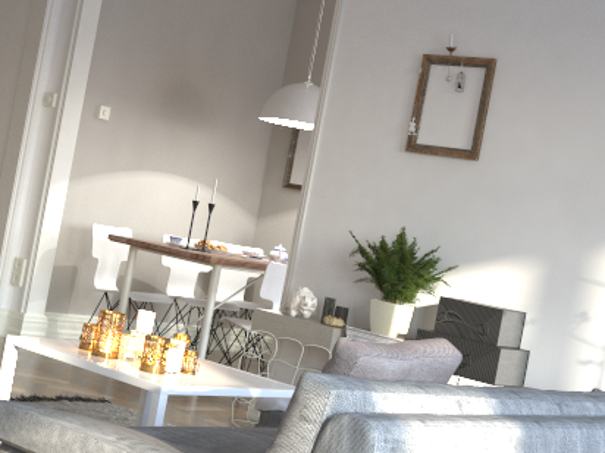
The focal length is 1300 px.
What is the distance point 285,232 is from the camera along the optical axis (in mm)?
9397

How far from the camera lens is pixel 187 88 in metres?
8.84

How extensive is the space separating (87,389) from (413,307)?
174 cm

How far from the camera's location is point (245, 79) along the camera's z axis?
9276 millimetres

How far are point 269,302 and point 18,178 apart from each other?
233 cm

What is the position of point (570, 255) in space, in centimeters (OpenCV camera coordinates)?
(113, 12, 564)

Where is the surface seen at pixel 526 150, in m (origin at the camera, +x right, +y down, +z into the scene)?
(0.98, -0.34, 5.83)

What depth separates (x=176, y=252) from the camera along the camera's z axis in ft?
23.9

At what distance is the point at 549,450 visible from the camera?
2926mm

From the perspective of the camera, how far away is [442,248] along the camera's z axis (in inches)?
238

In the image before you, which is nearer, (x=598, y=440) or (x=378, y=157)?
(x=598, y=440)

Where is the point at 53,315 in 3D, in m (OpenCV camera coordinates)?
(-1.58, 0.57, 8.18)

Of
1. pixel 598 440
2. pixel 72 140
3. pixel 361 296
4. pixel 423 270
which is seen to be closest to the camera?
pixel 598 440

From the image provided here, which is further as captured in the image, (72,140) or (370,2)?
(72,140)

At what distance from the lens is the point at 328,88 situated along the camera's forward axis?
6.56 m

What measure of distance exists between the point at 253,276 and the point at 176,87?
1464 millimetres

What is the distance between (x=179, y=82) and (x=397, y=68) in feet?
9.13

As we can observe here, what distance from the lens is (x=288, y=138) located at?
9.48 meters

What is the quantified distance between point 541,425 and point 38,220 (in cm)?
539

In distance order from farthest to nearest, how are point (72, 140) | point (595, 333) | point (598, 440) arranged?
point (72, 140) → point (595, 333) → point (598, 440)

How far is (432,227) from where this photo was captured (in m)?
6.09

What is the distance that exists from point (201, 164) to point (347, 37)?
2.74 m

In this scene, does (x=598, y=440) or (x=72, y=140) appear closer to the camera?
(x=598, y=440)
